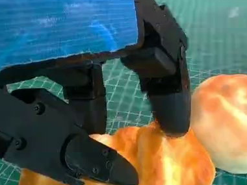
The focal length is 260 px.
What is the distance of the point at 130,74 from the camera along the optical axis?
10.57 inches

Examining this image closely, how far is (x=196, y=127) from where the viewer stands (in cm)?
18.0

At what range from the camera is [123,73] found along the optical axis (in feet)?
0.889

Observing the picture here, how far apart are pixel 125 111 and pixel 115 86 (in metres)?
0.034

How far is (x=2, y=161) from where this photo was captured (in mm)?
218

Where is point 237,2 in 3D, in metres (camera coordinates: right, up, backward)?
(0.163, 0.130, -0.357)

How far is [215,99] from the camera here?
179 mm

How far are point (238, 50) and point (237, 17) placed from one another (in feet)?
0.240

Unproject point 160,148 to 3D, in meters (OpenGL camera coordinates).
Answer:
(0.019, -0.029, -0.129)

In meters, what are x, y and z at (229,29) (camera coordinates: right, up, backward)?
(0.132, 0.079, -0.312)

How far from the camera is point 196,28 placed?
31.8cm

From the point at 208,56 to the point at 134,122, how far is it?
0.120 m

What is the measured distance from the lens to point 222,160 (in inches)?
6.92

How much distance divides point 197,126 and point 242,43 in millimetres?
164

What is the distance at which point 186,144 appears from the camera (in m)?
0.137

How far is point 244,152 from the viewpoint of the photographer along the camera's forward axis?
166mm

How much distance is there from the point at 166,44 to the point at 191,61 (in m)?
0.192
